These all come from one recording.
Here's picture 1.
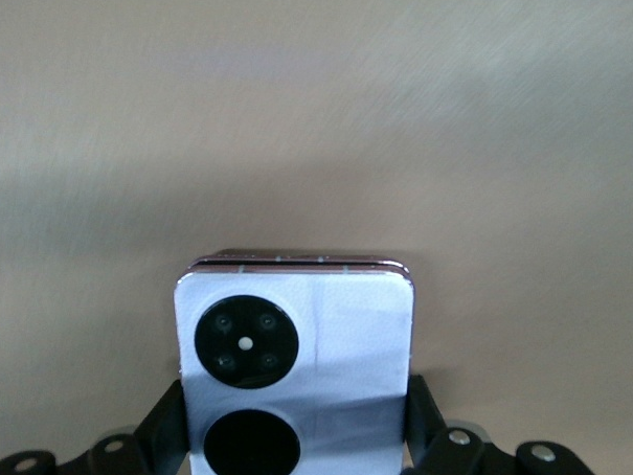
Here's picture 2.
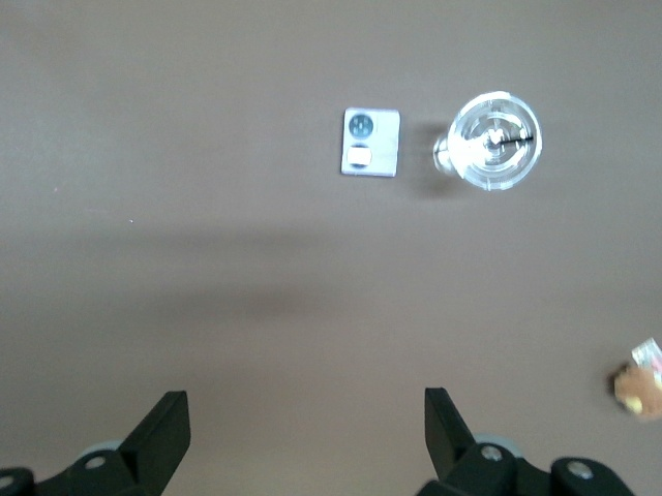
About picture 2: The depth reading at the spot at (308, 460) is 24.5 inches.
